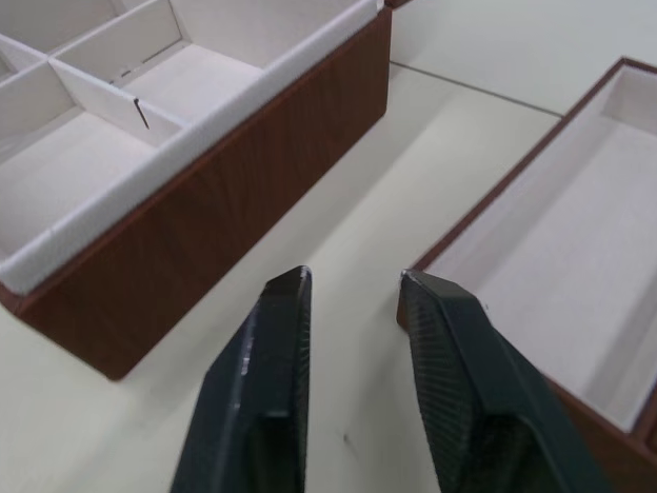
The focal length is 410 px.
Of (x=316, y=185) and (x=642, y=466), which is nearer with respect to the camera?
(x=642, y=466)

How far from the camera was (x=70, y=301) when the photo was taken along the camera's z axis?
11.0 cm

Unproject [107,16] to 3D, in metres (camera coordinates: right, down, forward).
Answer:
(-0.151, -0.158, 0.277)

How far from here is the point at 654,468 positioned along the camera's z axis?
90 mm

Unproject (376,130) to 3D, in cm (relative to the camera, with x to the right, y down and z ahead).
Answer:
(2.4, -6.0, 21.2)

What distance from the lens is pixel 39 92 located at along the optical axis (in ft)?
0.686

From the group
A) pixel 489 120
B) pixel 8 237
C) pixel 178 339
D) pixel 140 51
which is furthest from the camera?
pixel 140 51

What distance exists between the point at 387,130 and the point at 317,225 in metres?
0.071

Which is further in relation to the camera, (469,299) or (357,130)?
(357,130)

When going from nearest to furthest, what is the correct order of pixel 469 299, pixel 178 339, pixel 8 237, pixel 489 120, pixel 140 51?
pixel 469 299 < pixel 178 339 < pixel 8 237 < pixel 489 120 < pixel 140 51

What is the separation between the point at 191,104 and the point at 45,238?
0.457 feet

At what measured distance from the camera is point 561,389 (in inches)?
3.82

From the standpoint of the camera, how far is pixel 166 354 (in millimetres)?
146

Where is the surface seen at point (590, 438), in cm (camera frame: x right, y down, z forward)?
(6.2, 4.6, 9.8)

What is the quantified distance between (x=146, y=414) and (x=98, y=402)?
0.018 m

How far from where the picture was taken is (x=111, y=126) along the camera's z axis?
21.6cm

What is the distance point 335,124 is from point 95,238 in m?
0.107

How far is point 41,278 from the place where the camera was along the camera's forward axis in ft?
0.344

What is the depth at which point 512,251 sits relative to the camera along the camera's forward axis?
0.499 ft

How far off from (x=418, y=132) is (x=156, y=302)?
149 millimetres

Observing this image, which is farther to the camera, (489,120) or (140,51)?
(140,51)

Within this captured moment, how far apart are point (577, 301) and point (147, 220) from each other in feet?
0.463

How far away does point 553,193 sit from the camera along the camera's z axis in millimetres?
167
